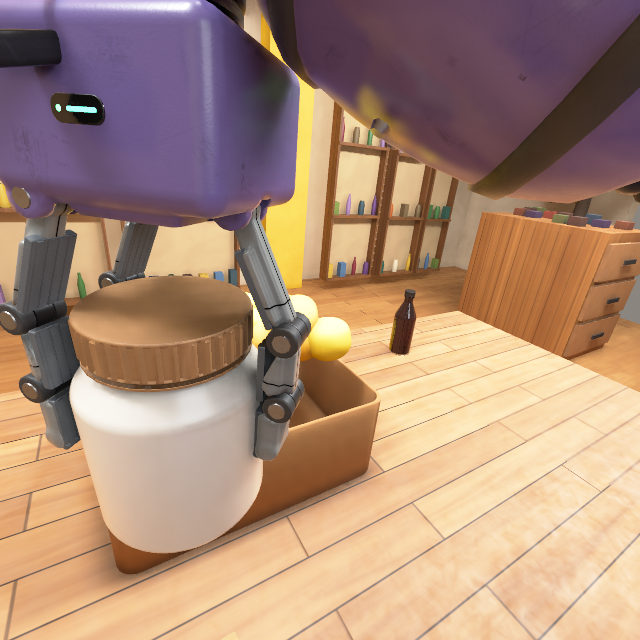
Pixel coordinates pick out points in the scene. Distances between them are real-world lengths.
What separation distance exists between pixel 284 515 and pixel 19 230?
3251 mm

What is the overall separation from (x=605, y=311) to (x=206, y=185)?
155.44 inches

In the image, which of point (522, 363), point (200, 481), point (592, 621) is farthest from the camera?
point (522, 363)

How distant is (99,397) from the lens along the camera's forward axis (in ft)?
0.470

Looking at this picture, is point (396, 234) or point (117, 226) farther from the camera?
point (396, 234)

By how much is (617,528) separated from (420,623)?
1.451 ft

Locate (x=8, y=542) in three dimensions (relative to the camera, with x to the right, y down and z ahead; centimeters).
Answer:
(-47.4, 33.9, 53.6)

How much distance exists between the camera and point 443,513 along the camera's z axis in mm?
647

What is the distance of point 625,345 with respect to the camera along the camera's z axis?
362.2 cm

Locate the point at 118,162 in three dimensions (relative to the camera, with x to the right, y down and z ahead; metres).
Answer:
(-0.062, -0.049, 0.109)

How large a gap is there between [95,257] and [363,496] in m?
3.235

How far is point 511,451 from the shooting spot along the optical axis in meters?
0.812

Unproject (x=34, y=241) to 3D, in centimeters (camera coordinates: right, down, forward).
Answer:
(-10.9, -3.0, 13.4)

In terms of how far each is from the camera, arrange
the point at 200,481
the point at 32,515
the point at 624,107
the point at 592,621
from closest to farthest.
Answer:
the point at 624,107 → the point at 200,481 → the point at 592,621 → the point at 32,515

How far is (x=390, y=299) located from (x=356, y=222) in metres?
1.022

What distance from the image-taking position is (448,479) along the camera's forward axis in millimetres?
721

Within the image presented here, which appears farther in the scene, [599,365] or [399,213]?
[399,213]

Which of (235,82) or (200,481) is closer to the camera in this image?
(235,82)

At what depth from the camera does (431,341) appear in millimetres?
1320

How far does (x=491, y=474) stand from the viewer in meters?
0.743

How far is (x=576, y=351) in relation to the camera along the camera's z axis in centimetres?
313.1

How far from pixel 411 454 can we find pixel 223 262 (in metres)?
3.213

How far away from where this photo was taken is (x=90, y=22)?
0.314 ft
